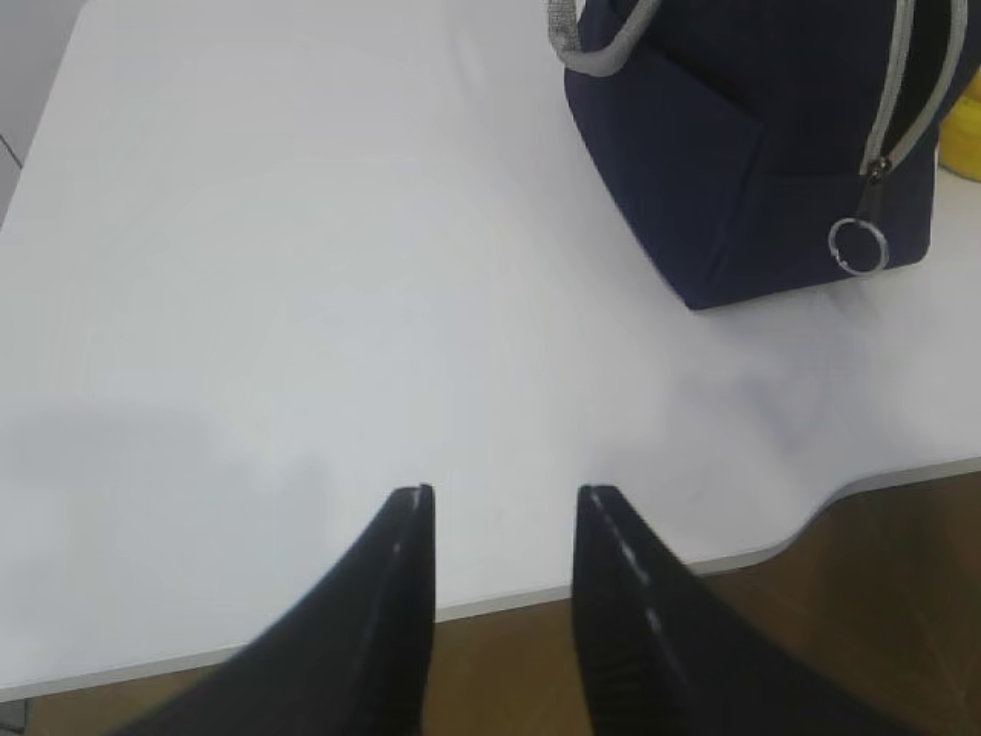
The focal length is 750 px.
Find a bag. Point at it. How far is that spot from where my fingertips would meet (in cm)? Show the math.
Where the fingertips would meet: pixel (504, 541), depth ≈ 12.0 cm
Bag: pixel (768, 137), depth ≈ 33.0 cm
Forward = object depth - fingertip depth = 33.0 - 12.0 = 21.0 cm
Right of the fingertips ≈ 11.9 cm
Down from the fingertips ≈ -12.1 cm
Total distance = √(forward² + right² + down²) = √(21.0² + 11.9² + (-12.1)²) = 27.0 cm
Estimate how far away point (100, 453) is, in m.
0.381
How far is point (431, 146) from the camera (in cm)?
52.8
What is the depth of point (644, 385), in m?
0.394
